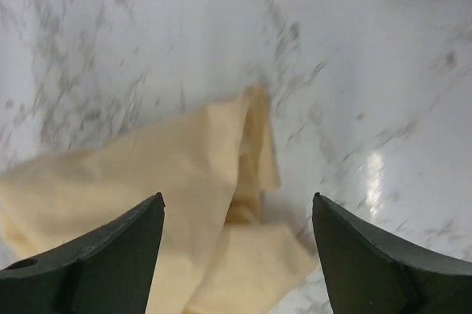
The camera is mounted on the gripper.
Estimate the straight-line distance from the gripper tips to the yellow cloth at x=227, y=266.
roughly 14.7 centimetres
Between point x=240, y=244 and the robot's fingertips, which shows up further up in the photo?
the robot's fingertips
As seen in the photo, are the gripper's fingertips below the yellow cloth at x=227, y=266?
no
